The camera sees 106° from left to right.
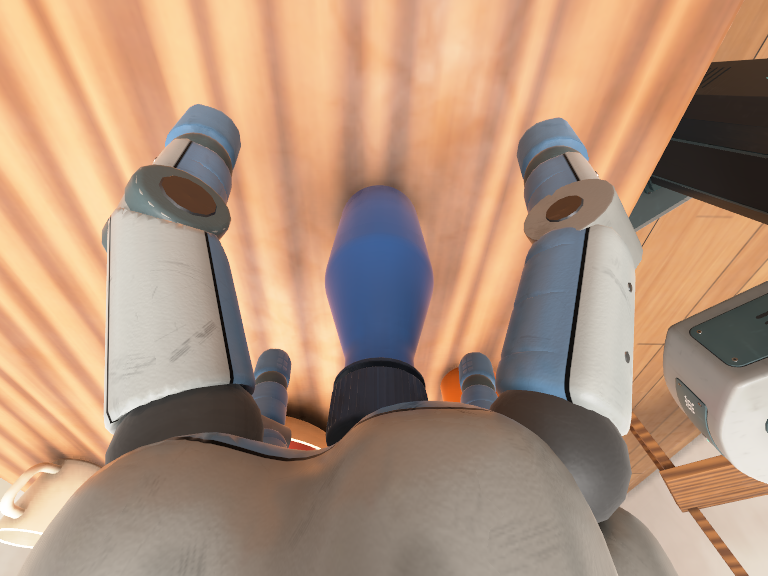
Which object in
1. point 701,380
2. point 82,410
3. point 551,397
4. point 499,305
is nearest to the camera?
point 551,397

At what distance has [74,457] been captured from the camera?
1.409 feet

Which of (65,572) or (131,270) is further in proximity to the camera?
(131,270)

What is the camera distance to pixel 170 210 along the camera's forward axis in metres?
0.064

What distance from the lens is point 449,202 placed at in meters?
0.217

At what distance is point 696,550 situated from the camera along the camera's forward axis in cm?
187.8

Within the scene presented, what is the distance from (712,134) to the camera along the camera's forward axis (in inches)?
17.93

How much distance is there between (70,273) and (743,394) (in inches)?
23.70

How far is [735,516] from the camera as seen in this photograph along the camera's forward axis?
5.509 ft

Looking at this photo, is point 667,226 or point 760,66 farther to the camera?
point 667,226

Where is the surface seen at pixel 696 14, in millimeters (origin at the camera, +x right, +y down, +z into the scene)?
(171, -150, 159)

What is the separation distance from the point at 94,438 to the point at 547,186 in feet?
1.956

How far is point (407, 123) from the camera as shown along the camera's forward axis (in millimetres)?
187

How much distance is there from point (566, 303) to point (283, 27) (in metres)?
0.201

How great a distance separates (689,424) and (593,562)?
2708mm

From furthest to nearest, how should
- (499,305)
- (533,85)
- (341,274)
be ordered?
(499,305)
(533,85)
(341,274)

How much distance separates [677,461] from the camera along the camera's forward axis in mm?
2004

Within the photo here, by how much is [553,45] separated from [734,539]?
293.2cm

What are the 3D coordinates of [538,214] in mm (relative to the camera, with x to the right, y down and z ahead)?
(42, -20, 79)

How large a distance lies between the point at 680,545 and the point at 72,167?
133.66 inches

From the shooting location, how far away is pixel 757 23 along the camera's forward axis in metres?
0.727

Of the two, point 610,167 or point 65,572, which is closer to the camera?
point 65,572

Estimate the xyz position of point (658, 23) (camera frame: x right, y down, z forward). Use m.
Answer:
(0.152, -0.146, 0.161)
